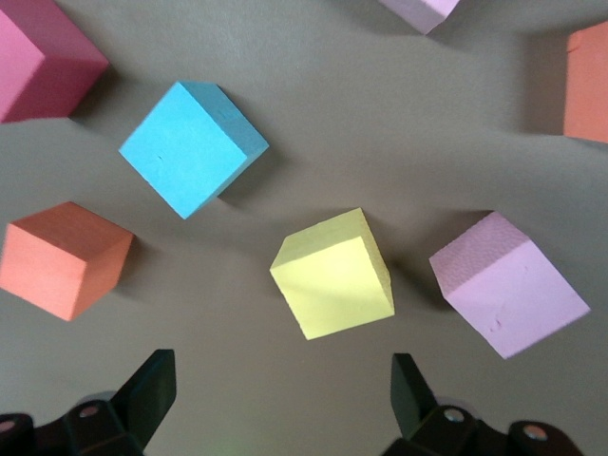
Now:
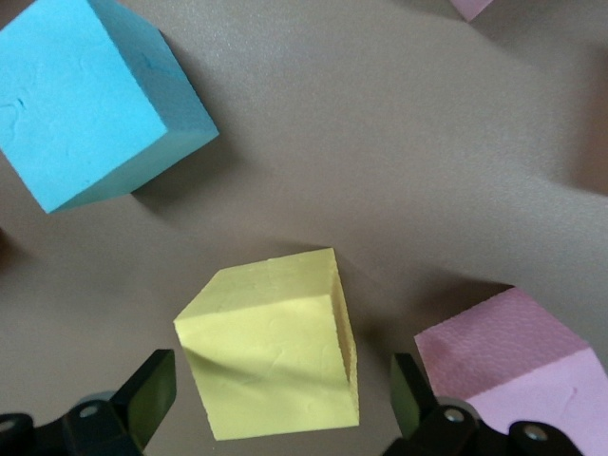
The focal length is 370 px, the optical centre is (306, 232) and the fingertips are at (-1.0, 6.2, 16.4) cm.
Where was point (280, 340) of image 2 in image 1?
[336, 270]
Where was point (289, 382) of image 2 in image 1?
[346, 295]
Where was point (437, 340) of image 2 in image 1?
[443, 257]
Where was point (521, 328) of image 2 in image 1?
[494, 237]
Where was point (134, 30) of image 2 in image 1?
[209, 96]
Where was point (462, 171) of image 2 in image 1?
[441, 137]
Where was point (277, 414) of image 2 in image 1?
[343, 317]
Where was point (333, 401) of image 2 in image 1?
[376, 303]
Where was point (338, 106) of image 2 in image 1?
[346, 111]
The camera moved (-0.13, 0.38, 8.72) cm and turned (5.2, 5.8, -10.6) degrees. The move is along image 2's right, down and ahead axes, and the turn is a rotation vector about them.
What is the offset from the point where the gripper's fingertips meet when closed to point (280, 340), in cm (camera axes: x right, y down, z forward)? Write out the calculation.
Same point in image 1: (336, 270)
Lens distortion: small
With the camera's turn undone = (336, 270) rotated by (-5.2, -5.8, 10.6) degrees = (288, 306)
Parallax in y = 306 - 340 = -34 px
Pixels from centre = 306 - 232 = 74 px
Depth = (focal length * move down - pixels from centre * move ahead) / parallax = (370 * 0.38 - 74 * 8.72) / (-34) = (140.6 - 645.28) / (-34) = -504.68 / (-34) = 14.8 cm
Right of the camera = (x - centre x) * depth / focal length = (280 - 306) * 14.8 / 370 = -1.0 cm
Down from the camera = (y - centre y) * depth / focal length = (340 - 232) * 14.8 / 370 = 4.3 cm
Offset = (right, down, depth) - fingertips = (-1.0, 4.3, 14.8) - (-1.0, 6.2, 16.4) = (0.0, -1.9, -1.6) cm
Between the fingers? no
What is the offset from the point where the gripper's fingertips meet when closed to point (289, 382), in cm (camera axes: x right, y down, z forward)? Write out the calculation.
Same point in image 1: (346, 295)
Lens distortion: small
With the camera's turn undone = (346, 295) rotated by (-5.2, -5.8, 10.6) degrees = (293, 333)
Parallax in y = 333 - 382 = -49 px
Pixels from centre = 333 - 232 = 101 px
Depth = (focal length * move down - pixels from centre * move ahead) / parallax = (370 * 0.38 - 101 * 8.72) / (-49) = (140.6 - 880.72) / (-49) = -740.12 / (-49) = 15.1 cm
Right of the camera = (x - centre x) * depth / focal length = (289 - 306) * 15.1 / 370 = -0.7 cm
Down from the camera = (y - centre y) * depth / focal length = (382 - 232) * 15.1 / 370 = 6.1 cm
Offset = (right, down, depth) - fingertips = (-0.7, 6.1, 15.1) - (-1.0, 6.2, 16.4) = (0.3, -0.1, -1.3) cm
Between the fingers? yes
